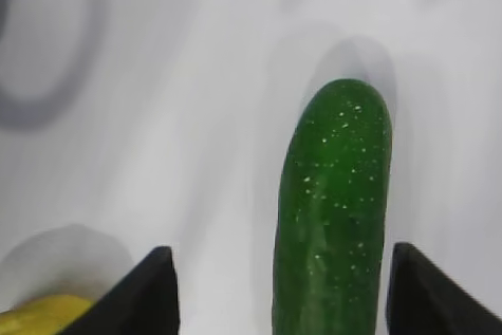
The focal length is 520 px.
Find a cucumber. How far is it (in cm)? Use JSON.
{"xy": [334, 186], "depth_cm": 19.4}
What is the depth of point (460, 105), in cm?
22.5
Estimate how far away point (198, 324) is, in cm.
23.9
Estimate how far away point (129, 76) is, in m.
0.229
